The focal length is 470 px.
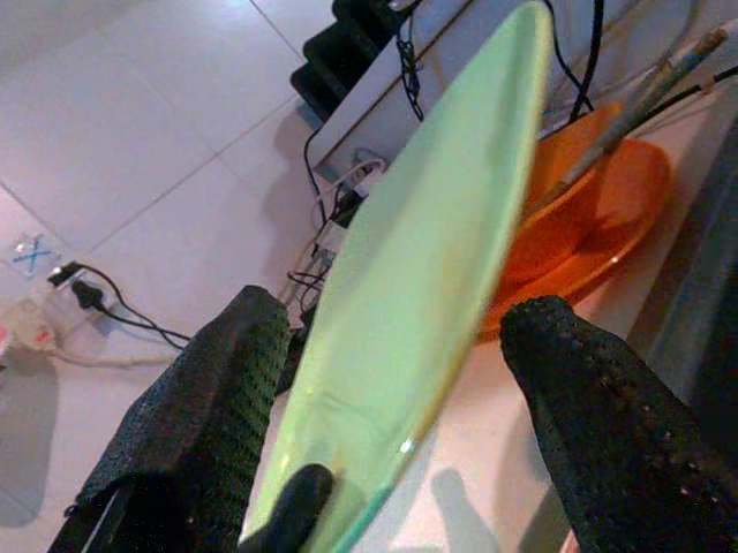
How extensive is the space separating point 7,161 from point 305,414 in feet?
2.163

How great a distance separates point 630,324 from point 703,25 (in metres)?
0.283

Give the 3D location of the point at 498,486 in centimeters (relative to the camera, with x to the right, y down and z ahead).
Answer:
(6.1, 10.1, 21.5)

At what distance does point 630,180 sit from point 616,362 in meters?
0.294

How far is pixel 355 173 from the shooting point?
77.2 cm

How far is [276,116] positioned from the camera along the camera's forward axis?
0.840m

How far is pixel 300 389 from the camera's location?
26.5cm

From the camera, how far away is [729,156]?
11.41 inches

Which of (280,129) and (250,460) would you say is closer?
(250,460)

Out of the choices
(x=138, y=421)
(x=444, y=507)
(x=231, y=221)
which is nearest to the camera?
(x=138, y=421)

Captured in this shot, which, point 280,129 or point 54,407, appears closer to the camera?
point 54,407

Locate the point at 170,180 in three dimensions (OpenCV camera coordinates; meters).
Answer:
(-0.321, -0.148, 0.740)

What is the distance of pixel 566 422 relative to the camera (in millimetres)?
75

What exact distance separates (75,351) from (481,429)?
0.604 metres

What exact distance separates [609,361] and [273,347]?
0.195ft

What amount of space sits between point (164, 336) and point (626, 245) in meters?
0.635

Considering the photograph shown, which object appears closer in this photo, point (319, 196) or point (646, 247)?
point (646, 247)

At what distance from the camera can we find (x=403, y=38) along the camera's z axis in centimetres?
51.7

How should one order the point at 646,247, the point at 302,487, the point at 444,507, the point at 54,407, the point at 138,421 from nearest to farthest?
the point at 138,421, the point at 302,487, the point at 444,507, the point at 646,247, the point at 54,407

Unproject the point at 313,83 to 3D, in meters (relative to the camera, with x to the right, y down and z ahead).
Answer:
(-0.095, -0.323, 0.785)

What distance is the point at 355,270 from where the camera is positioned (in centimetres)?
26.2

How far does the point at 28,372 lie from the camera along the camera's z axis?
0.609 metres

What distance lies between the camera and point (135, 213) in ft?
2.307
